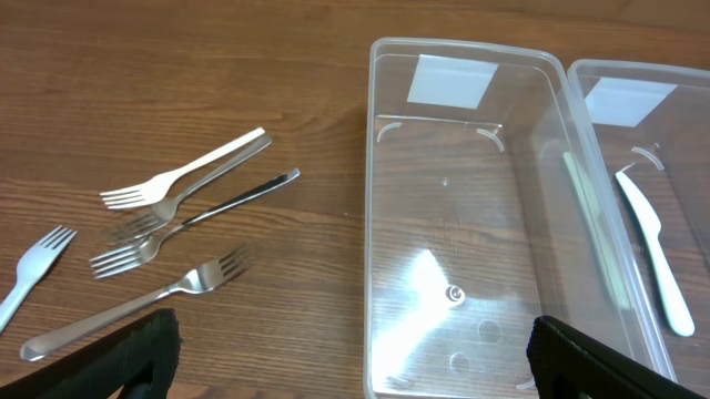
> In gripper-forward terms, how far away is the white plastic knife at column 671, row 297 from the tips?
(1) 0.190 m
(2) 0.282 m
(1)
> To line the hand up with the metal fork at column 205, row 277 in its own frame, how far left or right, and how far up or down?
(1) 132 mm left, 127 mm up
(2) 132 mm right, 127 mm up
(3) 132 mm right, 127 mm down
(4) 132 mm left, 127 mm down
(4)
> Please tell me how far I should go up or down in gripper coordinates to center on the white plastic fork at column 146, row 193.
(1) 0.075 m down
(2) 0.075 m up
(1)
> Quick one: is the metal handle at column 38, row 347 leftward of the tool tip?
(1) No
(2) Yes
(2)
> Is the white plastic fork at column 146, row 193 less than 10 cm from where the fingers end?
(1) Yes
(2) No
(2)
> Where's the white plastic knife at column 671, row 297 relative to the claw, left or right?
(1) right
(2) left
(1)
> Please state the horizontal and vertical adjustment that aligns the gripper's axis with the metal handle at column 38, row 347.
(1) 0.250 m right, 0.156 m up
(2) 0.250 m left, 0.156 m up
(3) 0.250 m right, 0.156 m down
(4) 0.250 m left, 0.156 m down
(4)
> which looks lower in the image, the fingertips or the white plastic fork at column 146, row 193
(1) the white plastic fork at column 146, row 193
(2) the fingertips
(2)
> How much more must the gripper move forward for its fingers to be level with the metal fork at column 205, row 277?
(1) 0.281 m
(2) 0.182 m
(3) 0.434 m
(2)
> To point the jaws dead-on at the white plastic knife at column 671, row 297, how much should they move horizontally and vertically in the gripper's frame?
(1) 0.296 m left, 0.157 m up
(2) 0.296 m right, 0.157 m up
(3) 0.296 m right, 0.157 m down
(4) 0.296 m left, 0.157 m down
(3)
